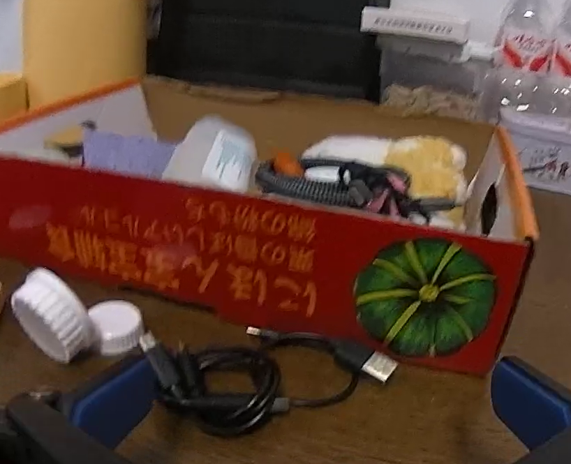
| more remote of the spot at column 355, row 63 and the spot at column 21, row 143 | The spot at column 355, row 63. |
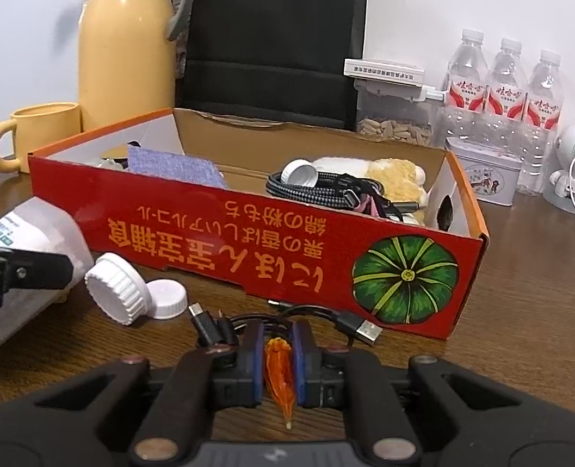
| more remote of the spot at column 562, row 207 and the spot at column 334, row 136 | The spot at column 562, row 207. |
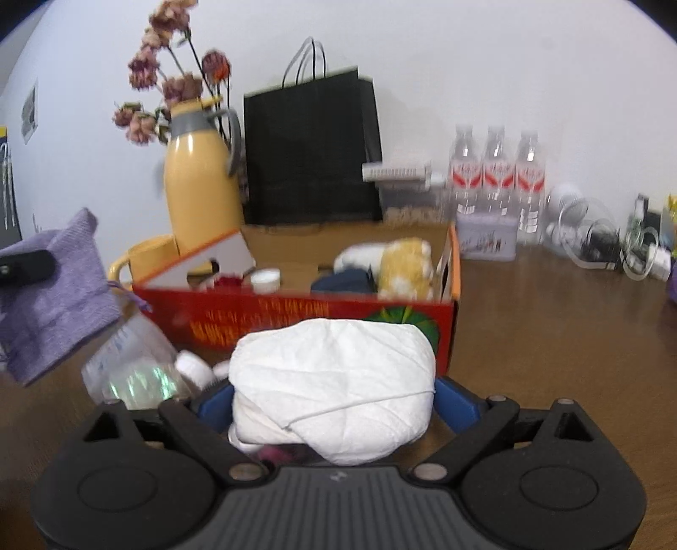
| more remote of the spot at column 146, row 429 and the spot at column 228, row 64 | The spot at column 228, row 64. |
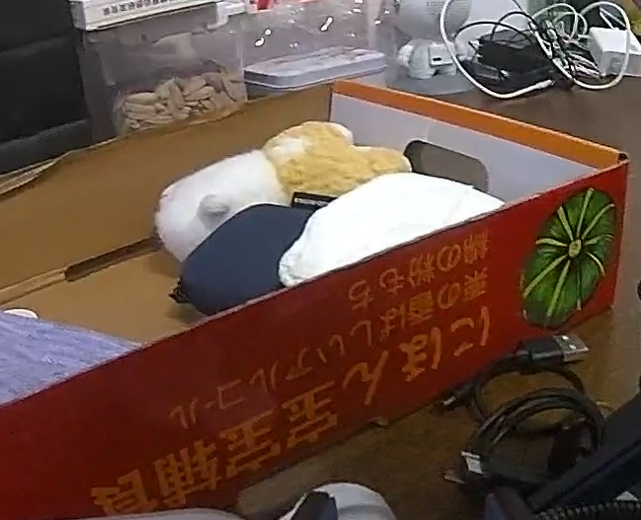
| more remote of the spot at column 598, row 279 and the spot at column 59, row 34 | The spot at column 59, row 34. |
